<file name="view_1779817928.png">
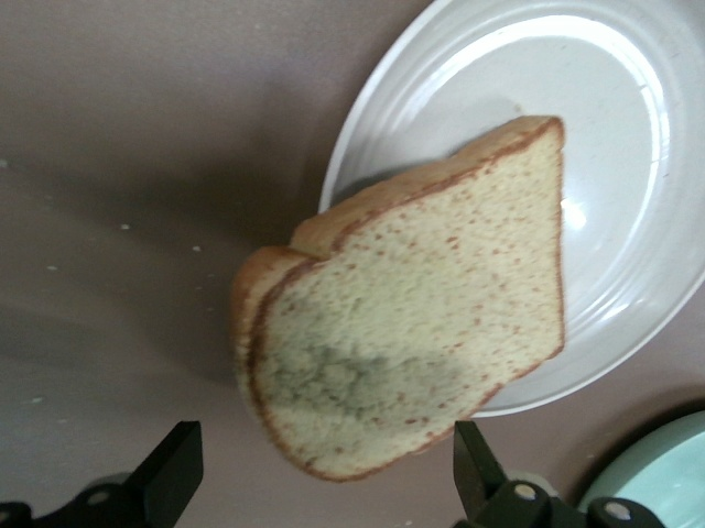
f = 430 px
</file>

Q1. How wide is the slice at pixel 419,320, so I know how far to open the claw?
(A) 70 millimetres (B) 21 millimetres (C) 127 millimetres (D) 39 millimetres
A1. C

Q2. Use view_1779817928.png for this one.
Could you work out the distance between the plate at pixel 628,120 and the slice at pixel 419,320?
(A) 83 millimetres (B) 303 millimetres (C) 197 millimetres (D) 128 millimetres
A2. D

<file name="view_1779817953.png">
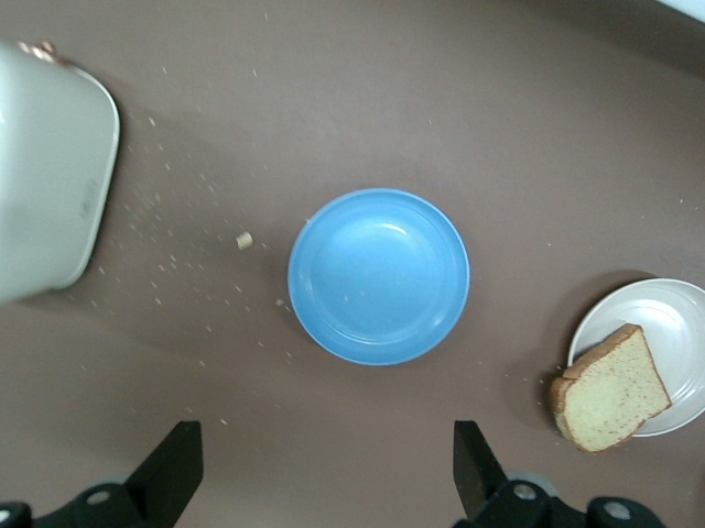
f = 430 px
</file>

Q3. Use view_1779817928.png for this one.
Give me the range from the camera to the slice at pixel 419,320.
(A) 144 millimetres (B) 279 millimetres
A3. A

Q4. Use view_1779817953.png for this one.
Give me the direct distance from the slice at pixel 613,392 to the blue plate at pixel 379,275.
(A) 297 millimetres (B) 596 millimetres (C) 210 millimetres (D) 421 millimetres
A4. A

